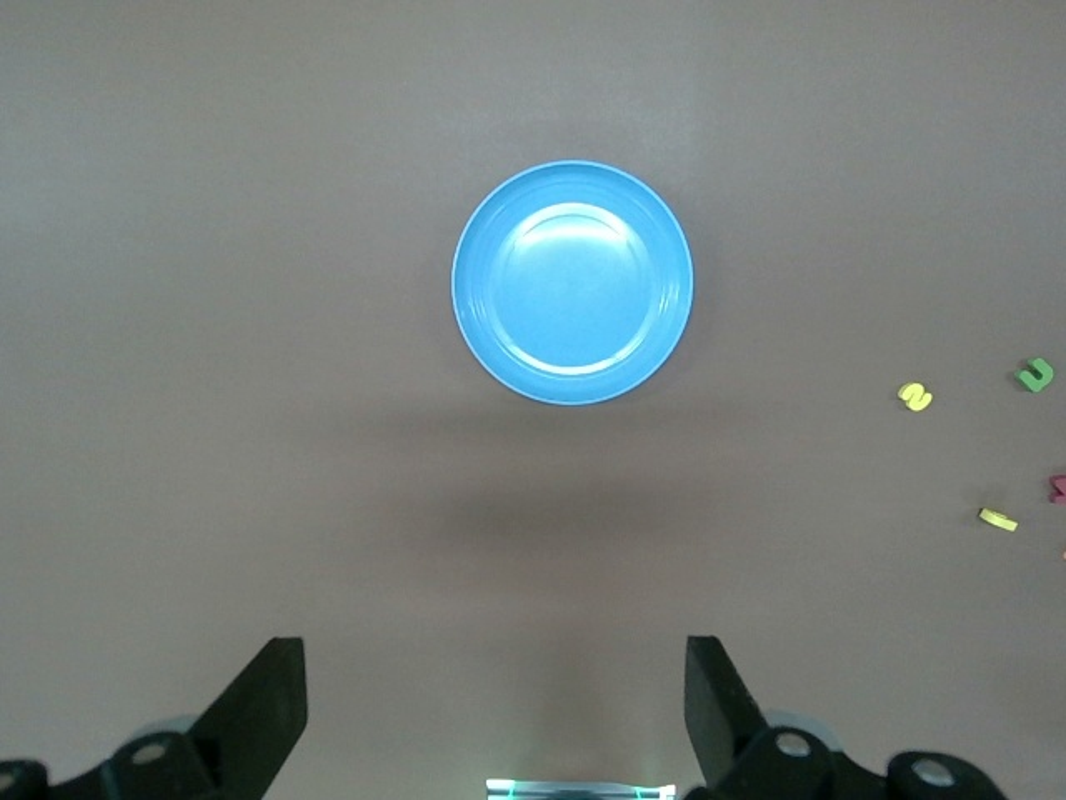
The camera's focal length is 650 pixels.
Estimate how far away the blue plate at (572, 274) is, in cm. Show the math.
Physical span ≈ 19.6 cm
Opposite edges: (572, 162), (572, 404)
Span in pixels = 404 - 162 = 242 px
Depth = focal length · physical span / span in pixels = 650 · 19.6 / 242 = 52.6 cm
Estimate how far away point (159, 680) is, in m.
0.65
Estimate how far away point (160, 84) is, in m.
0.53
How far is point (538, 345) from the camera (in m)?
0.56
